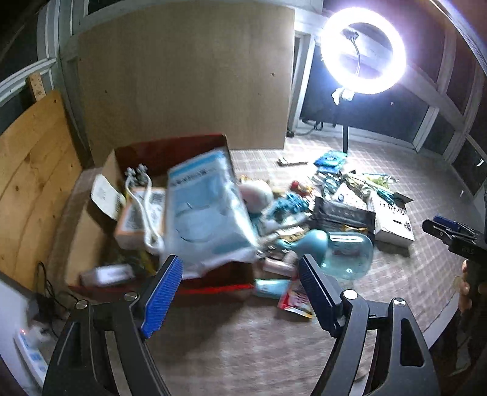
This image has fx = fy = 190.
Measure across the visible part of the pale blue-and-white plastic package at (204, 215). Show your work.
Actual size ≈ 11.6 cm
Opposite edges: (164, 230), (243, 202)
Apparent size = √((243 − 164)² + (230 − 202)²) = 84 px
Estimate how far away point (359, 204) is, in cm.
34.6
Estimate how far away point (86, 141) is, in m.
0.41
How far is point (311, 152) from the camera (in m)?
0.51
